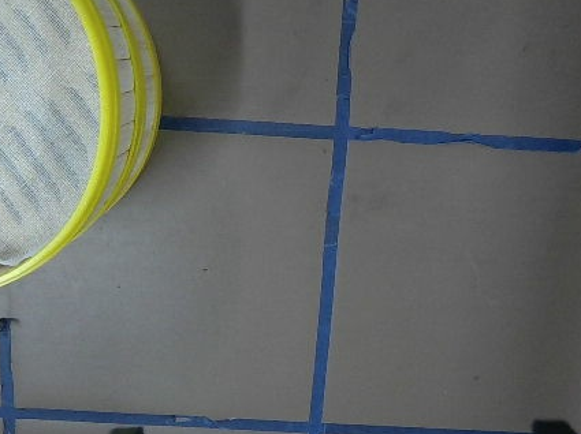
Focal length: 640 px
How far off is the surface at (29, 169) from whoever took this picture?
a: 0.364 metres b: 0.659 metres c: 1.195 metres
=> a
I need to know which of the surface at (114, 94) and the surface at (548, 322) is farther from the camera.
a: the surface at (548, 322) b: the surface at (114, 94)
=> a
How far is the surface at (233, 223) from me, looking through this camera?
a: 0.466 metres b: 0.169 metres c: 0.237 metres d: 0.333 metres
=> a
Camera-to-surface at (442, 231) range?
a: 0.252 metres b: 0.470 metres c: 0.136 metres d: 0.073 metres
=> b
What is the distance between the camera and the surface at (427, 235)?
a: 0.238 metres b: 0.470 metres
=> b
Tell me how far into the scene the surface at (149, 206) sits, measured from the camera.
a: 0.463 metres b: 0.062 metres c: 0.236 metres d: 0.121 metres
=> a
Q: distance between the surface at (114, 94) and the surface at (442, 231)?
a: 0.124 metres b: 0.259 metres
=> b
